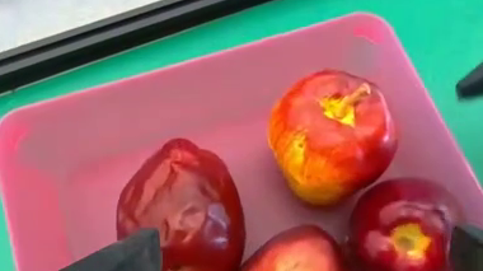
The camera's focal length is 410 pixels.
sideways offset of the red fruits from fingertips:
1.0 in to the right
